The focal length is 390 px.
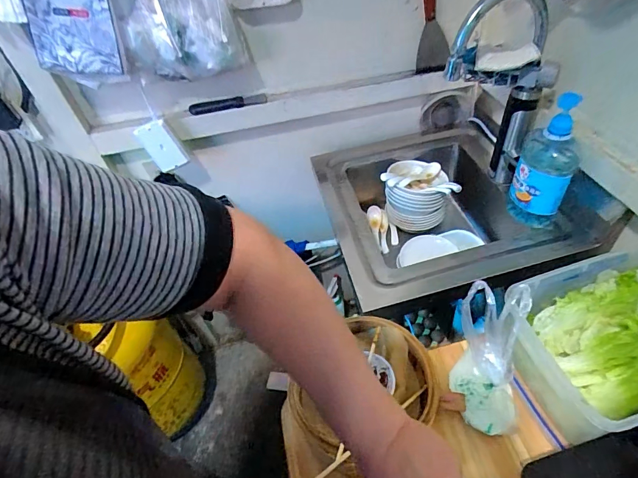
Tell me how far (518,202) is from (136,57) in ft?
2.47

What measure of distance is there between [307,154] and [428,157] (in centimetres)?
34.3

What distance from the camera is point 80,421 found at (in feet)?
0.63

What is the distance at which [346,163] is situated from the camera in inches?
39.49

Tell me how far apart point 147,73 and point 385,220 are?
2.122 feet

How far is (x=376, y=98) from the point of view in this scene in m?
1.04

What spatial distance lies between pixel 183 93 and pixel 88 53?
189 mm

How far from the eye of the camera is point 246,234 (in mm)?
295

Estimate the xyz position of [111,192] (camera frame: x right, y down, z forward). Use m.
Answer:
(-0.113, -0.026, 0.228)

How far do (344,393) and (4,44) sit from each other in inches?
29.82

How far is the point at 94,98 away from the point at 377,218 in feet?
2.29

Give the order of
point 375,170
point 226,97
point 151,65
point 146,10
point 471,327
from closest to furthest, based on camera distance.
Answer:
1. point 471,327
2. point 146,10
3. point 151,65
4. point 226,97
5. point 375,170

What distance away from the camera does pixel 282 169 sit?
1089mm

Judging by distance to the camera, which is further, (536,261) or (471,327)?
(536,261)

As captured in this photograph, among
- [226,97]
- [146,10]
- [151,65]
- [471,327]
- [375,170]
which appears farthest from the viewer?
[375,170]

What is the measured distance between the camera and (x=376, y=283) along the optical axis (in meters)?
0.70

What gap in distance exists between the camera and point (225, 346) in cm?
147.1

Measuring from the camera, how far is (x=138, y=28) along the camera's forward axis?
0.67m

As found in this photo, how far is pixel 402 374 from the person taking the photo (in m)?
0.54

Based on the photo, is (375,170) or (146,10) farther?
(375,170)

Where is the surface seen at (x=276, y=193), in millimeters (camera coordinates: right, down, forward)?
(-117, -131, 1128)

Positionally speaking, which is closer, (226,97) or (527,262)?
(527,262)

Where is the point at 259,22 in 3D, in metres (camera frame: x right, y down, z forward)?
(-0.117, -0.438, 0.800)
